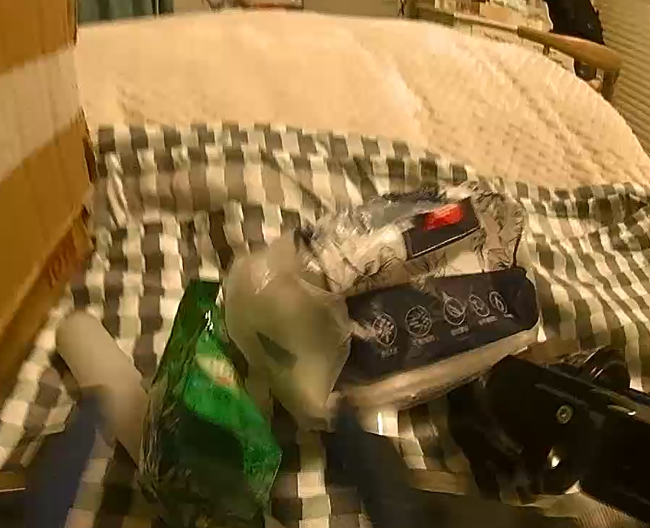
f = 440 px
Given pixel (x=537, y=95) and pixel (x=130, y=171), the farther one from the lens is pixel (x=537, y=95).
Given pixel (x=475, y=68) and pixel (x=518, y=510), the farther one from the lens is pixel (x=475, y=68).
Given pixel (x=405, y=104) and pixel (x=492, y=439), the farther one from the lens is pixel (x=405, y=104).
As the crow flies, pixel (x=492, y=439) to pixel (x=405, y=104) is 9.4 inches.
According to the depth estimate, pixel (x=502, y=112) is 12.3 inches from the camera.
